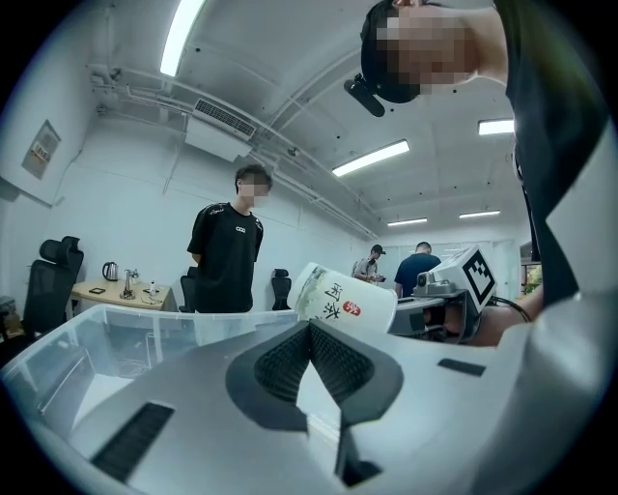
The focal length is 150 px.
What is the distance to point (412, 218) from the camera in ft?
16.52

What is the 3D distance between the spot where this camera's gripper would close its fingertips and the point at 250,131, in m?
2.46

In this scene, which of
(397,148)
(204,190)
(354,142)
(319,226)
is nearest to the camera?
(397,148)

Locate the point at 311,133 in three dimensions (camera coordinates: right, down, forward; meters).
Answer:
(0.035, -2.159, 2.353)

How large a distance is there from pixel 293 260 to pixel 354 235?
10.147ft

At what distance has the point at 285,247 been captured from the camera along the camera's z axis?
3142mm

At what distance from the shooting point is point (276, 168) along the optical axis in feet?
7.61

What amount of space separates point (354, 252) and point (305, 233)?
8.352 ft

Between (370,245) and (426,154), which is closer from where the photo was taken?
(426,154)

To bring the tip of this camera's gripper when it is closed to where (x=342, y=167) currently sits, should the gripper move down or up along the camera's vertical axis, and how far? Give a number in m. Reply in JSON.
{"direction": "up", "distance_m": 1.343}

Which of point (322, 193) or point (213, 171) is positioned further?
point (322, 193)

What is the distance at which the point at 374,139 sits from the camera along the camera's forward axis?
7.609 feet

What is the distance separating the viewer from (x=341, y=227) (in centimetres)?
475.3

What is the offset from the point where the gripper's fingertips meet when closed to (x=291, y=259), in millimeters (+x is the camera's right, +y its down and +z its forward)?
(-419, 215, 3107)

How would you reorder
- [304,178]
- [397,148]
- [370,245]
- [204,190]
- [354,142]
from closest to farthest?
1. [397,148]
2. [204,190]
3. [354,142]
4. [304,178]
5. [370,245]

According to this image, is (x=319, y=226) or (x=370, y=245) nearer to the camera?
(x=319, y=226)

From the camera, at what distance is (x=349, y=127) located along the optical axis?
2.13 m

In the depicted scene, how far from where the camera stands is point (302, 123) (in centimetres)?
211.4

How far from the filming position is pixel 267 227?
289.1 cm

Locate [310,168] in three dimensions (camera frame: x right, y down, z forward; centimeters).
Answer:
(2.0, -172.7, 295.5)

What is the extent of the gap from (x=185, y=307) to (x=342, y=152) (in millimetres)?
3811

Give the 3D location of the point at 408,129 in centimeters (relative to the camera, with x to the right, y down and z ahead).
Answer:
(179.7, -214.7, 189.1)

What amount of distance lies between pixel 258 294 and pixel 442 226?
20.657 ft

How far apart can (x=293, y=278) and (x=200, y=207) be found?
7.526 feet

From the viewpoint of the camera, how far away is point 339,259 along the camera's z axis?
4.53 meters

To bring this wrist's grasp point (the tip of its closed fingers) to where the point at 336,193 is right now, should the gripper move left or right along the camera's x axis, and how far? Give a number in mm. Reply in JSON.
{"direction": "right", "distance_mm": 779}

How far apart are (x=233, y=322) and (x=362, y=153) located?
3562 mm
